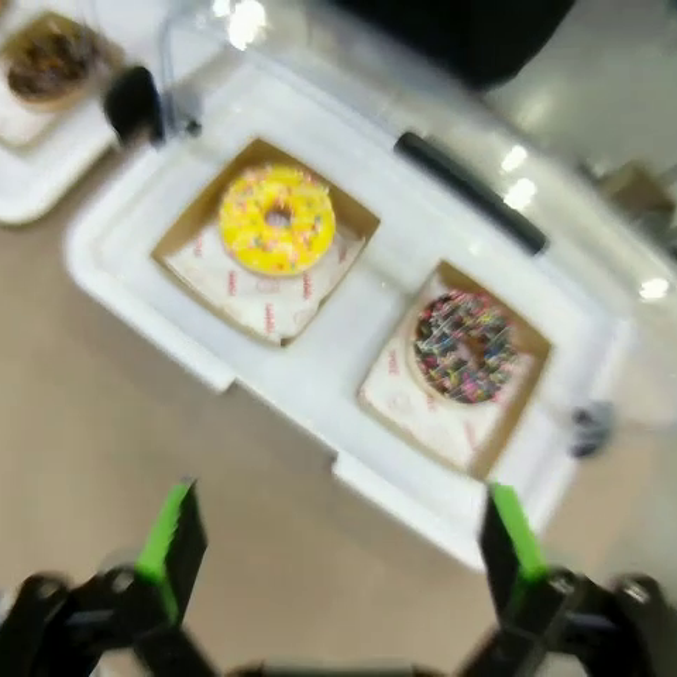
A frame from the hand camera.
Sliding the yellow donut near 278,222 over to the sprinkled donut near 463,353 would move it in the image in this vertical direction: down.
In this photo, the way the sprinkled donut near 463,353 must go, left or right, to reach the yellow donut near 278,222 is left.
